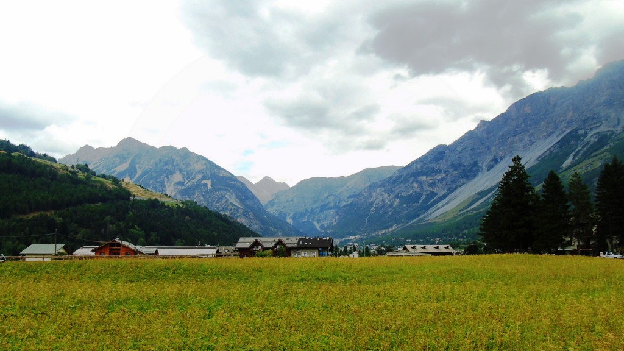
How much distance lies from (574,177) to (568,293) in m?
64.7

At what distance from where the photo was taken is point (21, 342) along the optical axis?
16.4 m

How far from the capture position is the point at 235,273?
117 ft

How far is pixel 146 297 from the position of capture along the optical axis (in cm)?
2431

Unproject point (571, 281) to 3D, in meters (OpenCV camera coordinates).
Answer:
(19.43, 7.95, 29.19)

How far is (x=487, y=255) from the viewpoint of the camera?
49.0 m

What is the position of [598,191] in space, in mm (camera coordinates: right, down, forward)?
(51194, 2781, 69875)

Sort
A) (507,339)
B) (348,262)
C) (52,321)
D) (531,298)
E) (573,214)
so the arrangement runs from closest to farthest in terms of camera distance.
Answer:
(507,339) < (52,321) < (531,298) < (348,262) < (573,214)

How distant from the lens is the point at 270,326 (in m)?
17.9

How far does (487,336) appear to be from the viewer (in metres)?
15.9

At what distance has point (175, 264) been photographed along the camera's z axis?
38031mm

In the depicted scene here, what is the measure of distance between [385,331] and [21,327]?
656 inches

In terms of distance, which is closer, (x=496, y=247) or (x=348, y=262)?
(x=348, y=262)

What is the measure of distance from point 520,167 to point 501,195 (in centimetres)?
608

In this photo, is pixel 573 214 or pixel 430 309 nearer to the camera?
pixel 430 309

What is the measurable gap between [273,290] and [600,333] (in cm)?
1795

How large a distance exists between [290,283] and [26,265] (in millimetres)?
25380

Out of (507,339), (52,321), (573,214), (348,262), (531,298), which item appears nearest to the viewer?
(507,339)

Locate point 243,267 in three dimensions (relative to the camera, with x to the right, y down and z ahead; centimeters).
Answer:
(-654, 881, 3728)

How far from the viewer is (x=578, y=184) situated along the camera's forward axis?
247 feet

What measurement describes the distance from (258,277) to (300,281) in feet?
12.5

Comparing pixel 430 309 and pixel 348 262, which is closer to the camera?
pixel 430 309

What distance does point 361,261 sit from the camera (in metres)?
44.0
